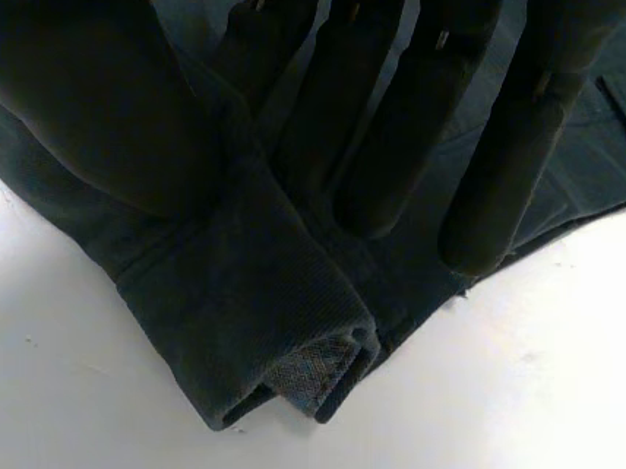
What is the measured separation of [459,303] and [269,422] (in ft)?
0.234

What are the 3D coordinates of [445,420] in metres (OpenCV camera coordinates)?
(0.035, 0.050, 0.153)

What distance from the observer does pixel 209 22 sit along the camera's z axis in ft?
0.547

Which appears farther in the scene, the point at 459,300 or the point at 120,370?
the point at 459,300

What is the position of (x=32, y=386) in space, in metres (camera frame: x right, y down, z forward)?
(-0.057, 0.031, 0.113)

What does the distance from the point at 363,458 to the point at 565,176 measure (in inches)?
5.30

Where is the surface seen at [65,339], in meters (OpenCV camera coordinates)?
(-0.052, 0.022, 0.118)

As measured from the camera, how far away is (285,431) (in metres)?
0.131

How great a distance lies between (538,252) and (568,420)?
0.181 feet

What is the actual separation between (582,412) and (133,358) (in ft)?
0.435

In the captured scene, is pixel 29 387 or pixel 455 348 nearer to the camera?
pixel 29 387

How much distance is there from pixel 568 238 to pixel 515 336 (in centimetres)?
5.0

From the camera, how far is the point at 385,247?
0.162 meters

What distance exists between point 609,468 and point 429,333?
0.068 m

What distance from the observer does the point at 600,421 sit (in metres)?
0.174

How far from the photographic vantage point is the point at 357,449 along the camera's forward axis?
138 mm

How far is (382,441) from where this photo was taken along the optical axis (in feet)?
0.466

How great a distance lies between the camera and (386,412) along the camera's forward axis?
14.6 cm

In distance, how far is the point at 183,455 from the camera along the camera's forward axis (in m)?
0.119

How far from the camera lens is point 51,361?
0.380 feet
